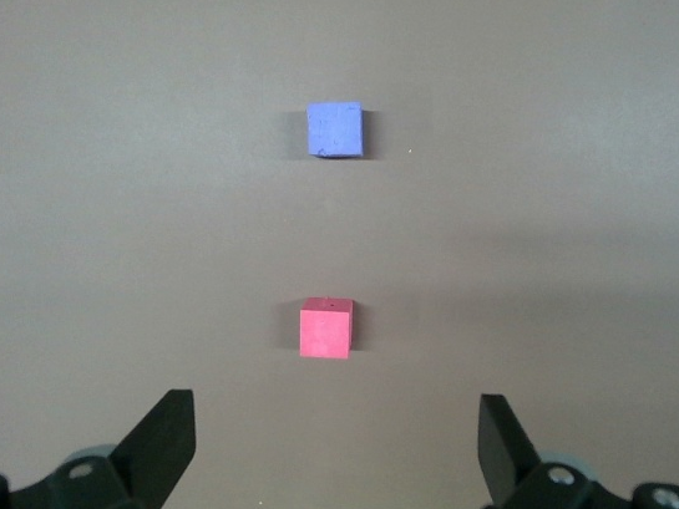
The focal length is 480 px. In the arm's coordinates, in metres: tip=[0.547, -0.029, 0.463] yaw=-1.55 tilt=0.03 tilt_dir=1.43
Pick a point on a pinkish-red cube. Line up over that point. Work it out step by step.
Pinkish-red cube: at (327, 317)
Spot straight below the gripper: (370, 257)
Error right in the image ≈ -0.052 m
Error up in the image ≈ -0.067 m
Image right, in the arm's axes = (cos(yaw), sin(yaw)) = (cos(-1.55), sin(-1.55)) = (0.021, -1.000)
Image up, in the arm's axes = (-sin(yaw), cos(yaw)) = (1.000, 0.021)
Move = error right * image right + error up * image up = -0.052 * (0.021, -1.000) + (-0.067) * (1.000, 0.021) = (-0.068, 0.051) m
Goal = tip + move = (0.547, -0.029) + (-0.068, 0.051) = (0.479, 0.022) m
Distance to move = sqrt((-0.068)^2 + 0.051^2) = 0.085 m
Lined up before the move (within 0.02 m)? 0.085 >= 0.02, so no
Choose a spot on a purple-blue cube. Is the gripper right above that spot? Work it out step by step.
Purple-blue cube: at (334, 121)
Spot straight below the gripper: (370, 257)
Error right in the image ≈ -0.038 m
Error up in the image ≈ 0.165 m
Image right, in the arm's axes = (cos(yaw), sin(yaw)) = (cos(-1.55), sin(-1.55)) = (0.021, -1.000)
Image up, in the arm's axes = (-sin(yaw), cos(yaw)) = (1.000, 0.021)
Move = error right * image right + error up * image up = -0.038 * (0.021, -1.000) + 0.165 * (1.000, 0.021) = (0.164, 0.041) m
Goal = tip + move = (0.547, -0.029) + (0.164, 0.041) = (0.711, 0.012) m
Distance to move = sqrt(0.164^2 + 0.041^2) = 0.169 m
Lined up (within 0.02 m)? 0.169 >= 0.02, so no
